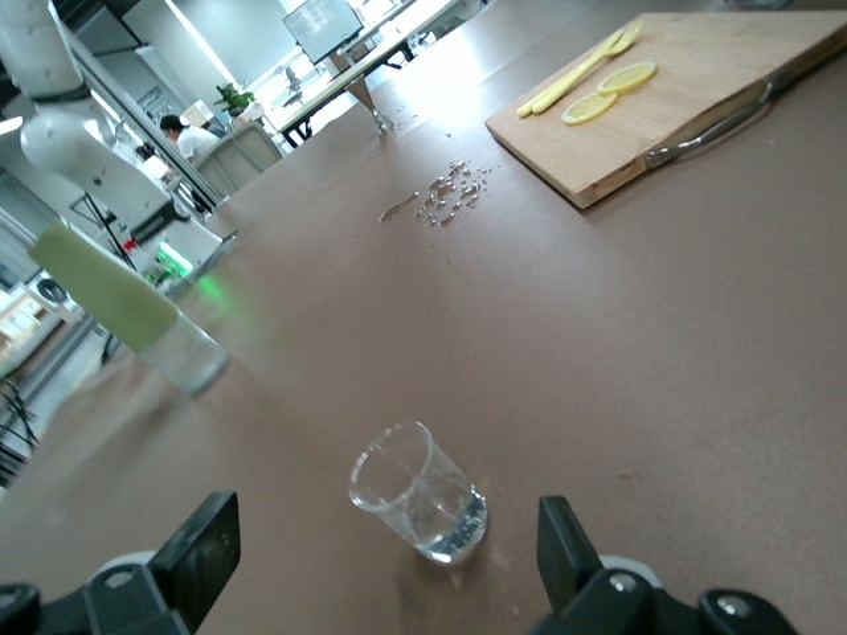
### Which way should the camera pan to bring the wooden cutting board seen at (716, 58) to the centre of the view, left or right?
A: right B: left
A: right

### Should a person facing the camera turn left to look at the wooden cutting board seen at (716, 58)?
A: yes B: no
A: yes

